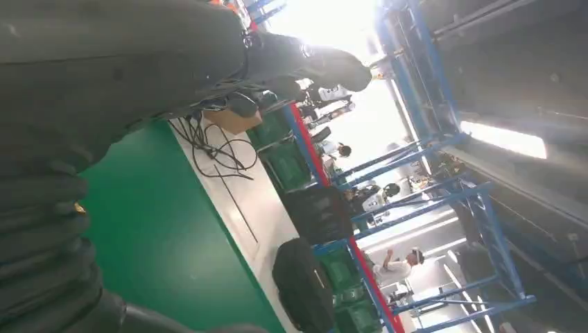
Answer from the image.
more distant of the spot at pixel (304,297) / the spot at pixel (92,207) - The spot at pixel (304,297)
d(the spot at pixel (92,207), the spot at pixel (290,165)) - 78.0 in
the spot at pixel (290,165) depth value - 93.0 in
